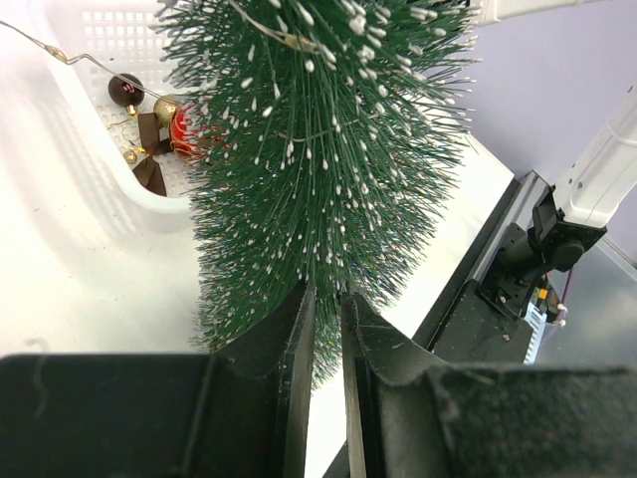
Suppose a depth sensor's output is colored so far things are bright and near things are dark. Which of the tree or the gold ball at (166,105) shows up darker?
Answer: the tree
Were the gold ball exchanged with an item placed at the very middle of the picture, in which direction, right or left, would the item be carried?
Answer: left
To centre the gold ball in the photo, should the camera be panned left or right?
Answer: left
